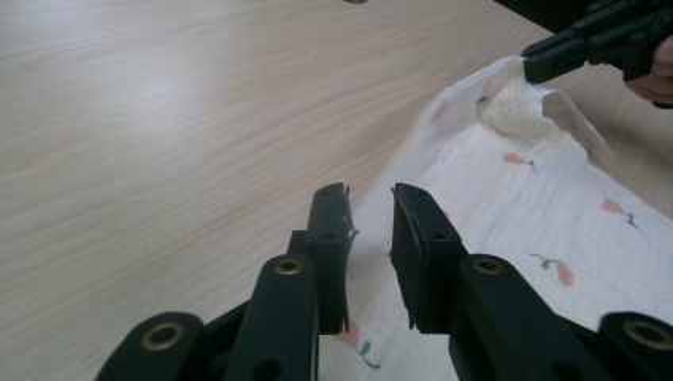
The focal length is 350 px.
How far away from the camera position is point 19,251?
5.70 inches

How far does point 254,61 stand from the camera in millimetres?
272

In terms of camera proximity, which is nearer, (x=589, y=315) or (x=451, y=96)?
(x=589, y=315)

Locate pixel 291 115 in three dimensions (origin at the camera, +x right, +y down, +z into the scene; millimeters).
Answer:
(-32, -53, 240)

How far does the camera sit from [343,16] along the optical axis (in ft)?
1.186

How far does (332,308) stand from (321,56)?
0.874 feet

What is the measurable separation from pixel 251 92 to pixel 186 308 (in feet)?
0.516

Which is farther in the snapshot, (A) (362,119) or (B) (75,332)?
(A) (362,119)

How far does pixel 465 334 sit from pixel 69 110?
0.236m

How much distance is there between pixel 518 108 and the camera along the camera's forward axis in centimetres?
27.0

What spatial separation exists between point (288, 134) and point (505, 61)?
181 mm

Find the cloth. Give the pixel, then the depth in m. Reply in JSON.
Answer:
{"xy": [538, 207], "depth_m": 0.235}

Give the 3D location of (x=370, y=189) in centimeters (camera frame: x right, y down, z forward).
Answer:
(2.1, -0.1, 21.2)

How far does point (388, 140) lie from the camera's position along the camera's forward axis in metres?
0.247

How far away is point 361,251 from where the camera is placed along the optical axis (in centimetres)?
18.2

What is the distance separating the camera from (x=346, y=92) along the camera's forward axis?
274 mm

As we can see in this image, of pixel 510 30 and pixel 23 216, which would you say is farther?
pixel 510 30

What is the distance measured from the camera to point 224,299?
0.151 metres
